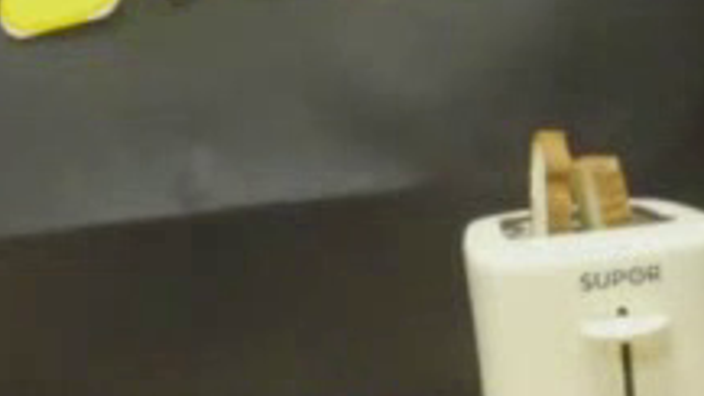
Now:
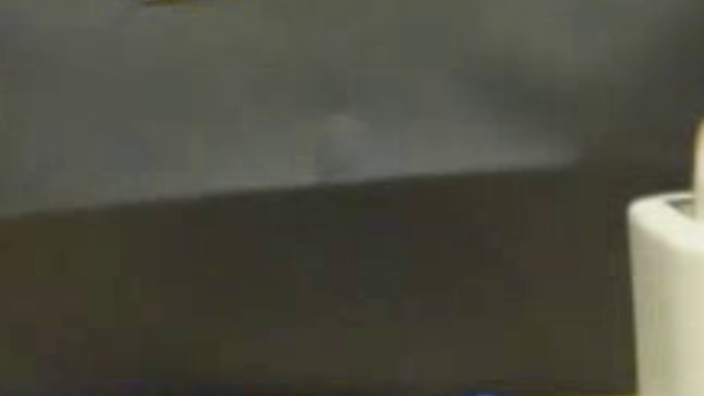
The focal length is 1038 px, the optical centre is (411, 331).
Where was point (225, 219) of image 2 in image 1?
[93, 249]
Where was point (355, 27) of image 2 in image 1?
[212, 60]
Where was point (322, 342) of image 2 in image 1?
[190, 367]
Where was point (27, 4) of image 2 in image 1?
out of view
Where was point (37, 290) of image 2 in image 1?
out of view
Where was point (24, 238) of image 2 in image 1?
out of view
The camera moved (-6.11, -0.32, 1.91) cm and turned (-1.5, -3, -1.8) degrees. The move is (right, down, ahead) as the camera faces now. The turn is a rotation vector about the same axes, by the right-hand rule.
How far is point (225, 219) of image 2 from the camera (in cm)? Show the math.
Same point in image 1: (93, 249)
Lens distortion: too large to triangulate
Estimated depth: about 74.2 cm
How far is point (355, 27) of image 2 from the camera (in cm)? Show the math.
Same point in image 1: (212, 60)
Lens distortion: too large to triangulate
Estimated depth: about 69.4 cm
